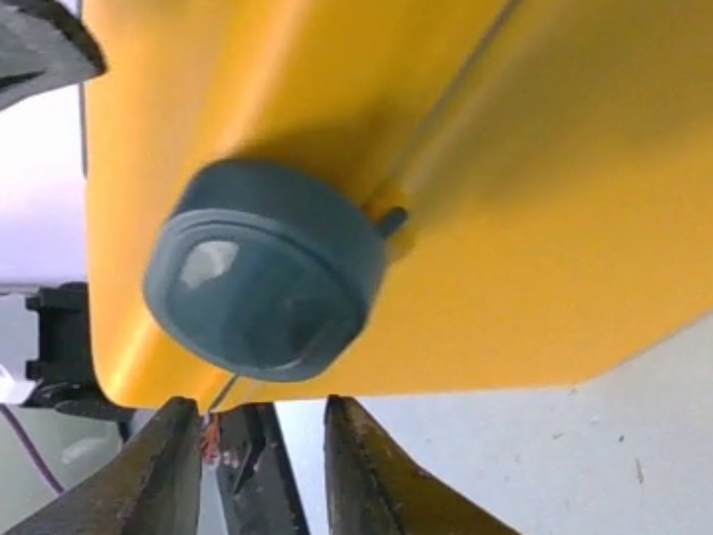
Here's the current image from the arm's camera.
How wide is the small blue-grey latch at 266,268 where the fingers would close on it, in millimetres?
About 32 mm.

What's the distance from my viewpoint to the small blue-grey latch at 266,268, in millimetres?
About 120 mm.

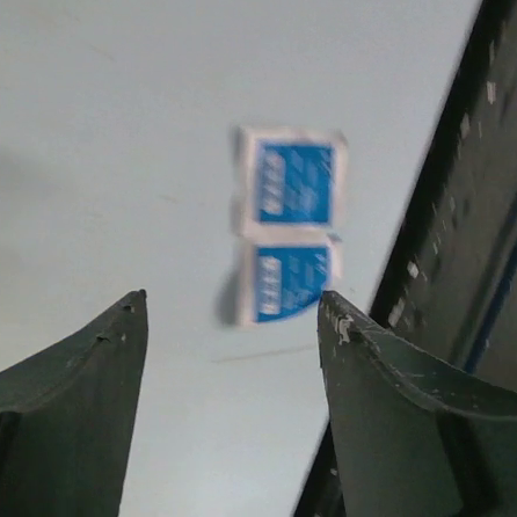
How wide is the white packet at 292,158 where the fingers would close on it, in millimetres?
About 50 mm.

What's the distance from my viewpoint to the white packet at 292,158, in millimetres?
About 234 mm.

